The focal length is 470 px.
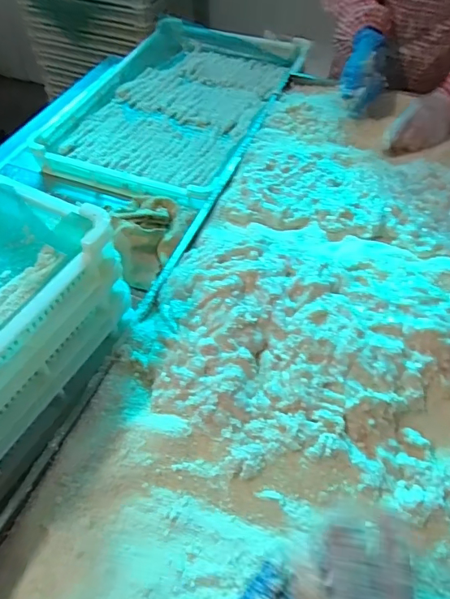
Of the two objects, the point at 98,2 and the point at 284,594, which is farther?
the point at 98,2

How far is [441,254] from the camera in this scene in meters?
0.621

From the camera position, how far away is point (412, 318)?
0.546m

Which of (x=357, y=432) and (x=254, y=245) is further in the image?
(x=254, y=245)

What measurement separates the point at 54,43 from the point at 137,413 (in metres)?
2.003

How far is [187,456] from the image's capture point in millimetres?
514

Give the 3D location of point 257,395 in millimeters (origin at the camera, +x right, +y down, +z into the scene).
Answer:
(38, 111, 540)

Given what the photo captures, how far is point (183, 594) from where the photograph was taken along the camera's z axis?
0.442 m

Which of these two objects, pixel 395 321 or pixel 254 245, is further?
pixel 254 245

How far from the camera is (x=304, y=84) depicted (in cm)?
98.5

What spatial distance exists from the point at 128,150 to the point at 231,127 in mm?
217

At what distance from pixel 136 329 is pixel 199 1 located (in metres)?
1.916

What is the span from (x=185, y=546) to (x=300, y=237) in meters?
0.422

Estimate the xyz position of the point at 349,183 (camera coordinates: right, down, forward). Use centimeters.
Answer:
(19.5, -18.2, 73.2)

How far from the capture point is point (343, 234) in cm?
66.9

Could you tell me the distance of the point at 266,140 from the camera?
2.789ft

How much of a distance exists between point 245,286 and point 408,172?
1.189 ft

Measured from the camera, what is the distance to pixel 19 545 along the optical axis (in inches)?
18.45

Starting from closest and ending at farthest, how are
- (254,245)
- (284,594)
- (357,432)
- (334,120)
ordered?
1. (284,594)
2. (357,432)
3. (254,245)
4. (334,120)

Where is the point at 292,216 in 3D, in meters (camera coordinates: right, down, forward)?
(0.101, -0.124, 0.697)

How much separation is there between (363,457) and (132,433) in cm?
25.1

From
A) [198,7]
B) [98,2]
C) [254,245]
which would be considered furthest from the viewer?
[198,7]

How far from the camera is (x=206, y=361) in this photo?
1.810 ft
